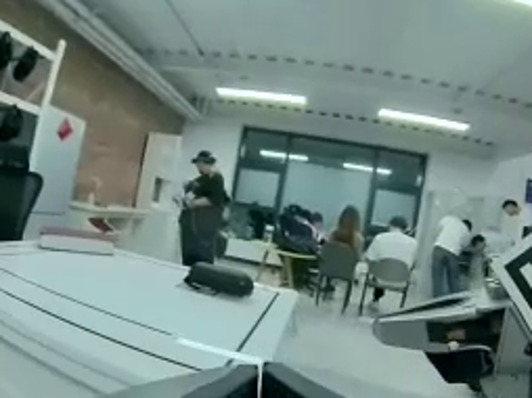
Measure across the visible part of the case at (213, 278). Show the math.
Physical span ≈ 15.9 cm
Endpoints: (188, 272), (251, 288)
Apparent span = √((251 − 188)² + (288 − 272)²) = 65 px
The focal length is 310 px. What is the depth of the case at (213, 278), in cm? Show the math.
Depth = focal length × physical span ÷ apparent span = 310 × 15.9 ÷ 65 = 75.8 cm
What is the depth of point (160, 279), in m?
0.771
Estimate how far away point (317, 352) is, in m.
2.307
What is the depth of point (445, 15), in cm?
228.5
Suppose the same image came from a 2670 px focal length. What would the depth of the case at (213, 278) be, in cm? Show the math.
Depth = focal length × physical span ÷ apparent span = 2670 × 15.9 ÷ 65 = 653.1 cm
